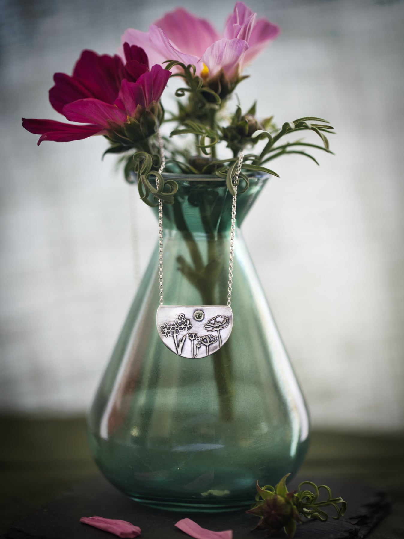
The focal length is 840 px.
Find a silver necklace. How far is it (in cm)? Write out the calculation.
Location: (194, 319)
Endpoints: (159, 131), (193, 358)
Size in pixels = sqrt((193 - 159)^2 + (358 - 131)^2) = 230 px
Physical size ≈ 9.0 cm
Distance = focal length * physical size / size in pixels = 840 * 9.0 / 230 = 32.9 cm
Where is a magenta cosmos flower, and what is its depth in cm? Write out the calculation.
Location: (105, 99)
Endpoints: (24, 126), (168, 78)
Size in pixels = sqrt((168 - 24)^2 + (126 - 78)^2) = 152 px
Physical size ≈ 6.0 cm
Distance = focal length * physical size / size in pixels = 840 * 6.0 / 152 = 33.2 cm
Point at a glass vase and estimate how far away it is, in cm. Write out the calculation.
Location: (209, 395)
Endpoints: (193, 511), (212, 177)
Size in pixels = sqrt((212 - 193)^2 + (511 - 177)^2) = 335 px
Physical size ≈ 13.6 cm
Distance = focal length * physical size / size in pixels = 840 * 13.6 / 335 = 34.1 cm
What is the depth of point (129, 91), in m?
0.322
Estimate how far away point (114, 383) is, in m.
0.357
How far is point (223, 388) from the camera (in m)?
0.336
